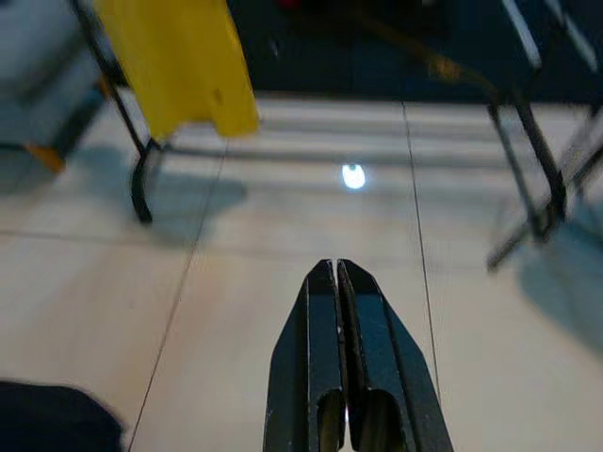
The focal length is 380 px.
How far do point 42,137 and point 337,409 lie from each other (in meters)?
1.06

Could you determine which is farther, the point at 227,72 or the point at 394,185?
the point at 394,185

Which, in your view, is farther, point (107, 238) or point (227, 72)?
point (107, 238)

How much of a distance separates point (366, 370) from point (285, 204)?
0.88 metres

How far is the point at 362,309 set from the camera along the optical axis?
81 millimetres

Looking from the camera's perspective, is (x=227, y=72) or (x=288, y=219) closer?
(x=227, y=72)

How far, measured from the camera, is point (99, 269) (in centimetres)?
84.9

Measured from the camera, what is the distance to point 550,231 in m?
0.84

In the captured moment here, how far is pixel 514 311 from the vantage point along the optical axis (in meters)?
0.78

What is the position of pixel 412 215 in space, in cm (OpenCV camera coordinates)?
(26.8, -1.4, 91.8)

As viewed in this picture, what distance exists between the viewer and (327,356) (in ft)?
0.23

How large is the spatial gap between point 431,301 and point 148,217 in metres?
0.68

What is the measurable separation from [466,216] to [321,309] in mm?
921

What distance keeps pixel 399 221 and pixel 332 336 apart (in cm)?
86.3

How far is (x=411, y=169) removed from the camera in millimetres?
1010

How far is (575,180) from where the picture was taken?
73.6cm

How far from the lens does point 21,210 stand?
3.120ft

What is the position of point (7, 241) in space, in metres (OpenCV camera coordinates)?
(-0.700, 0.050, 0.896)

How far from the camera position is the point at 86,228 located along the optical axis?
915 mm

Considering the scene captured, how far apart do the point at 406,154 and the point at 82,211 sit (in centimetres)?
86.0

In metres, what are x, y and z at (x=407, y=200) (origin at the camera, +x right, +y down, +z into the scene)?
(0.265, -0.052, 0.946)
